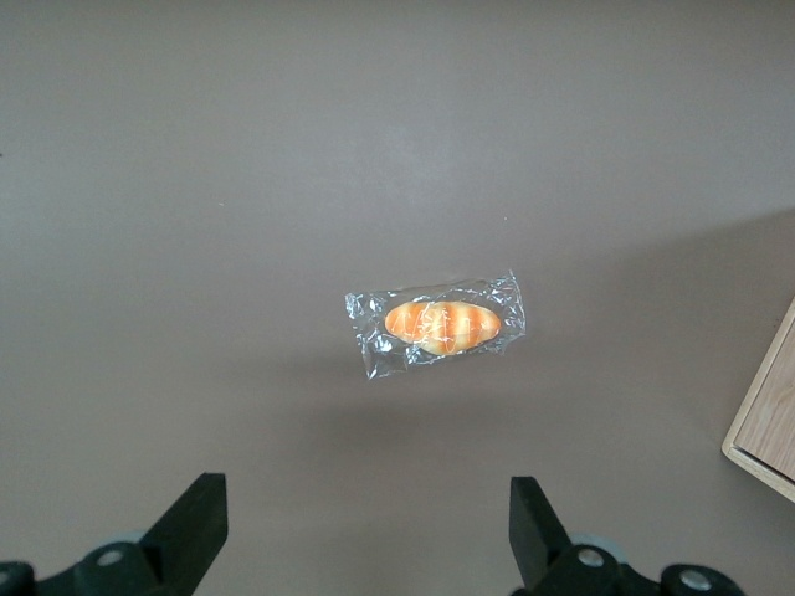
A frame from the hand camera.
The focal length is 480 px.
The gripper's remaining advance to be level with the small plastic-wrapped bread roll at pixel [445, 328] is 392 mm.
The lateral correction needed for the small plastic-wrapped bread roll at pixel [445, 328] is to the right.
